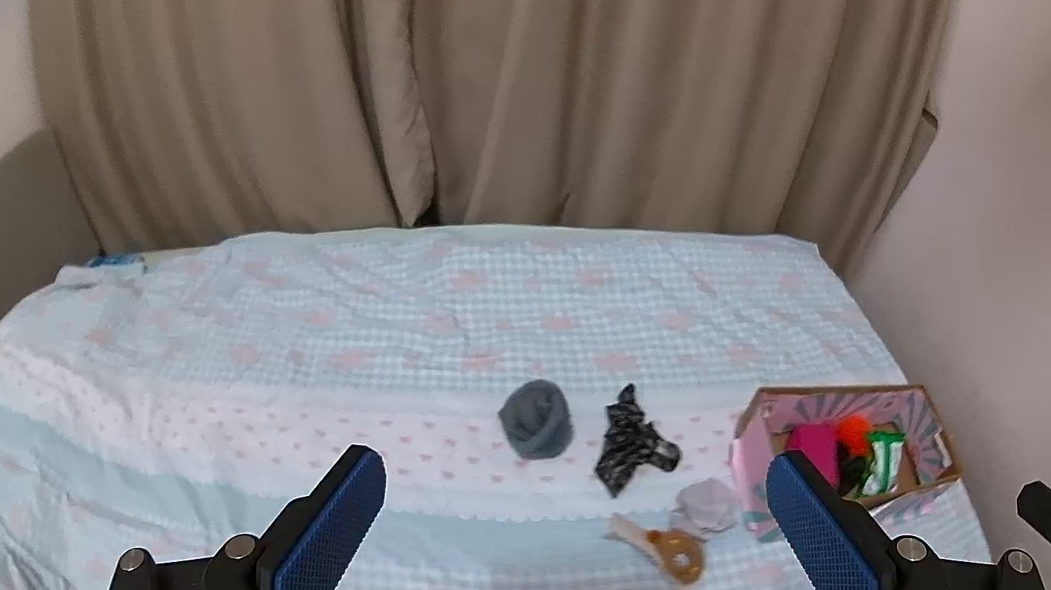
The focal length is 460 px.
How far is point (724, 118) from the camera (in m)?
0.775
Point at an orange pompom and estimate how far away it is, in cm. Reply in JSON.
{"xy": [850, 431], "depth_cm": 57.0}
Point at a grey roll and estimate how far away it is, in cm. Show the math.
Location: (534, 418)
Edge pixels: (522, 386), (553, 457)
Apparent span = √((553 - 522)² + (457 - 386)²) = 77 px
Physical span ≈ 9.9 cm
Depth = focal length × physical span / apparent span = 460 × 9.9 / 77 = 59.1 cm
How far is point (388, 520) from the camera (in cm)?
48.7
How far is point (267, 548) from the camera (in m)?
0.062
